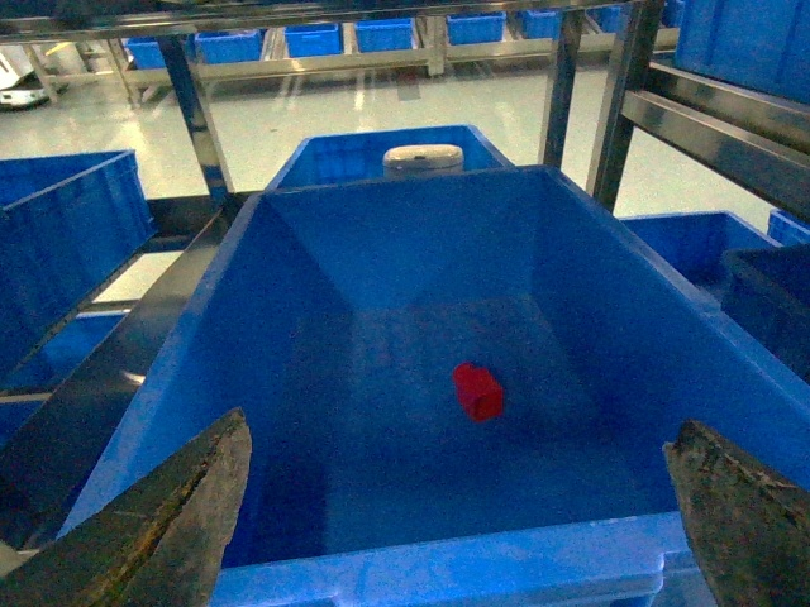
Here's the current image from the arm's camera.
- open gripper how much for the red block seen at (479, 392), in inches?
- About 1.6 inches.
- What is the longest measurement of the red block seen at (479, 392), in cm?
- About 6.3 centimeters.
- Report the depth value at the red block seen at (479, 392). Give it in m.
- About 0.477 meters.
